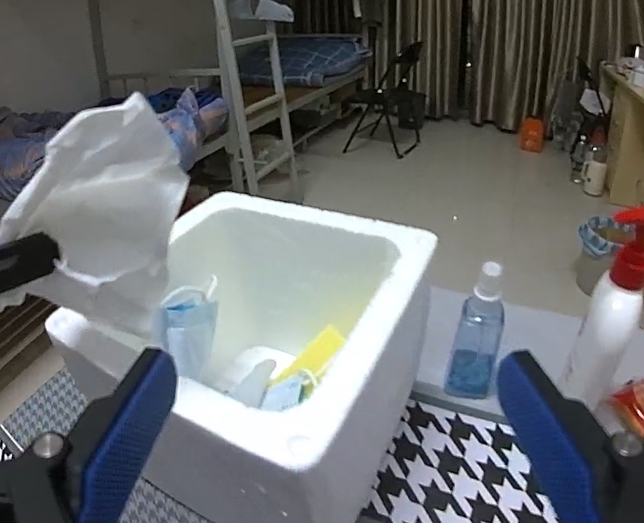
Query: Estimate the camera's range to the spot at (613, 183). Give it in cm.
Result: 212.6 cm
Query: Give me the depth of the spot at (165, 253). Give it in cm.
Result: 16.4 cm
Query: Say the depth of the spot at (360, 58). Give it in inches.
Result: 127.9 in
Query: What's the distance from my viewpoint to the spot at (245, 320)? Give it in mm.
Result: 369 mm
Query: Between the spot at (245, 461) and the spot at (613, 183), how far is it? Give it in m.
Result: 2.677 m
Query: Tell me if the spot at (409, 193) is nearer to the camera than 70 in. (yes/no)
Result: no
